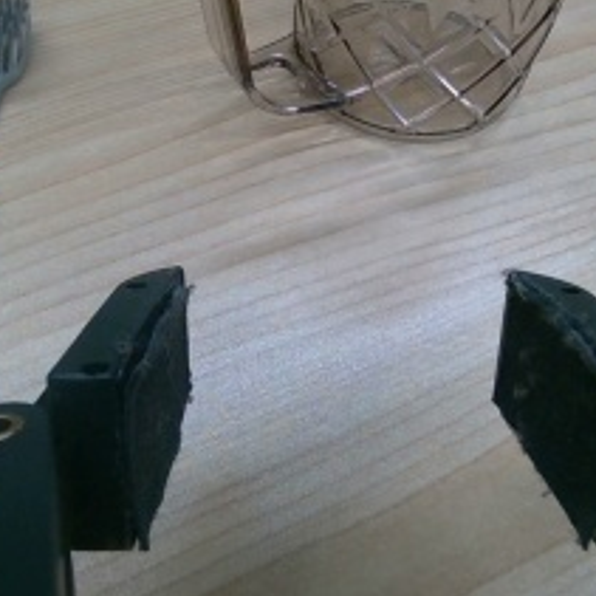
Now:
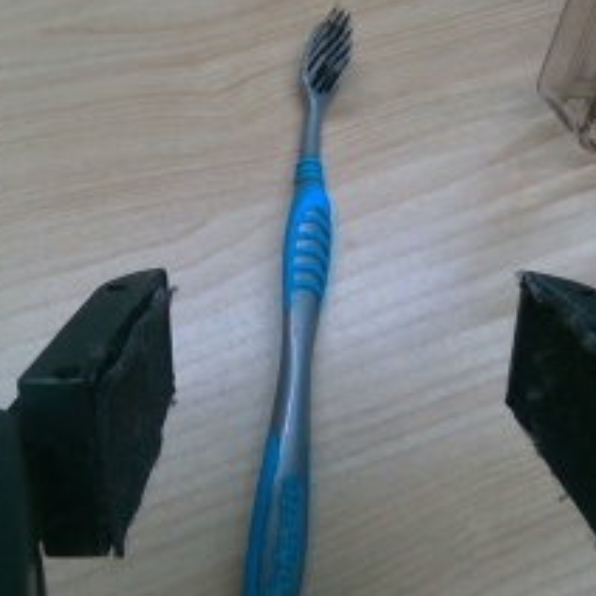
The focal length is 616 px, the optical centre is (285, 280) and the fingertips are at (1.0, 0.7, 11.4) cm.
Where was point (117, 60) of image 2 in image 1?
out of view
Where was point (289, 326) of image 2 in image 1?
out of view
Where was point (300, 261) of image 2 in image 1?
out of view
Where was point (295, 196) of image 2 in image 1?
out of view
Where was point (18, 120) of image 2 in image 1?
out of view
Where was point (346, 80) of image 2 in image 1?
[38, 62]
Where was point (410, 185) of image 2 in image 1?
[90, 160]
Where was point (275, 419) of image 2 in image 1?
out of view
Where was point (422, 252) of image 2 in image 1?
[86, 228]
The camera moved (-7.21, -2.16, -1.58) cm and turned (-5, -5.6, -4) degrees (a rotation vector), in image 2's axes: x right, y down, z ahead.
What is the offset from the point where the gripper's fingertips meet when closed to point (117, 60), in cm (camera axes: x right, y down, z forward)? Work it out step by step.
Match in image 1: out of view, so can't triangulate
Estimated depth ≈ 20.8 cm
Right of the camera = (x - centre x) × depth / focal length = (117 - 285) × 20.8 / 616 = -5.7 cm
Down from the camera = (y - centre y) × depth / focal length = (60 - 280) × 20.8 / 616 = -7.4 cm
Offset = (right, down, depth) - fingertips = (-5.7, -7.4, 20.8) - (1.0, 0.7, 11.4) = (-6.7, -8.1, 9.4) cm
Between the fingers? no
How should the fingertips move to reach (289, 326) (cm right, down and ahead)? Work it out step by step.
Match in image 1: out of view, so can't triangulate
Estimated depth ≈ 15.1 cm
Right of the camera = (x - centre x) × depth / focal length = (289 - 285) × 15.1 / 616 = 0.1 cm
Down from the camera = (y - centre y) × depth / focal length = (326 - 280) × 15.1 / 616 = 1.1 cm
Offset = (right, down, depth) - fingertips = (0.1, 1.1, 15.1) - (1.0, 0.7, 11.4) = (-0.9, 0.4, 3.7) cm
Between the fingers? no
